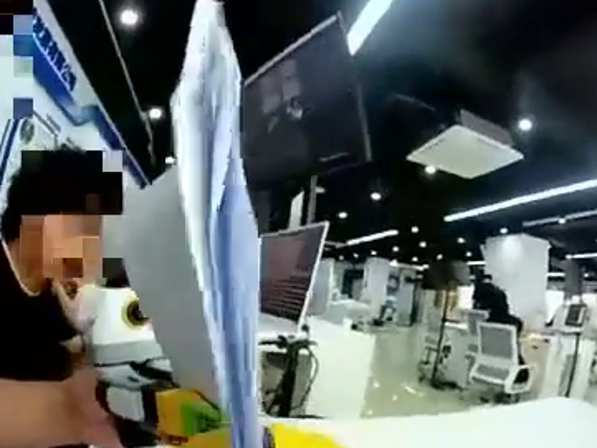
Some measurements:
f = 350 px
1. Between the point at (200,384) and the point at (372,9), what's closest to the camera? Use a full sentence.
Comparing how far the point at (200,384) and the point at (372,9) are from the camera, the nearer is the point at (200,384).
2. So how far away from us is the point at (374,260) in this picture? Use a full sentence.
From the viewpoint of this photo, the point at (374,260) is 5.22 metres away.
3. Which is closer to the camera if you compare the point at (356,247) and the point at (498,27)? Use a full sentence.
The point at (356,247) and the point at (498,27) differ in depth, and the closer of them is the point at (498,27).
